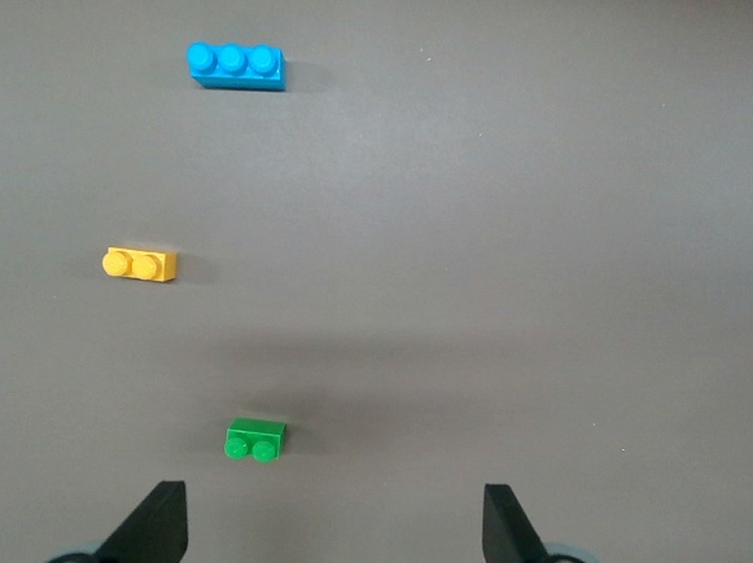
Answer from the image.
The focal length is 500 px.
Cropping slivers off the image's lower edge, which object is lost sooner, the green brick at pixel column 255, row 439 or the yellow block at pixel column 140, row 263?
The green brick.
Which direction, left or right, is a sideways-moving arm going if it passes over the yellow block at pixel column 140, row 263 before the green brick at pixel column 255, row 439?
Right.
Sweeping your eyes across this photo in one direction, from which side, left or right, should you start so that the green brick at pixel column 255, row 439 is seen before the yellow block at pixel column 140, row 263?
Right.
